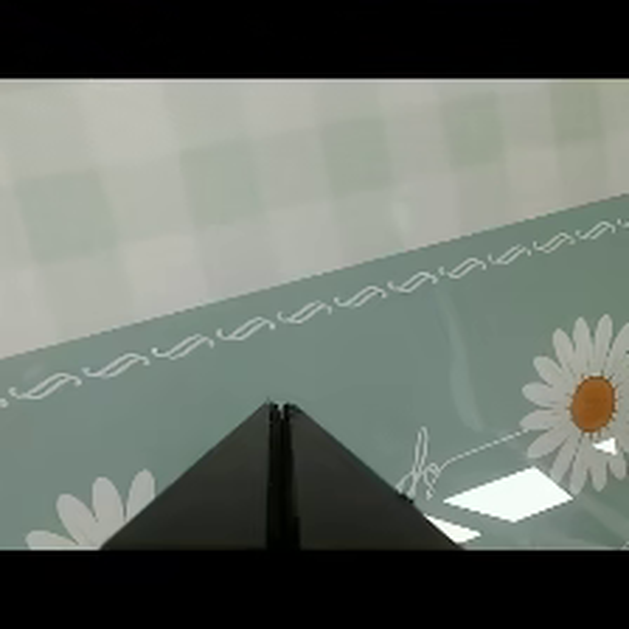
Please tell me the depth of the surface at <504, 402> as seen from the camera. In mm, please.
429mm.
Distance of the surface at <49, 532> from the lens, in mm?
336mm.
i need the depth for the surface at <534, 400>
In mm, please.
437mm.
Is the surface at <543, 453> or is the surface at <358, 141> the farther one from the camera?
The surface at <543, 453>.
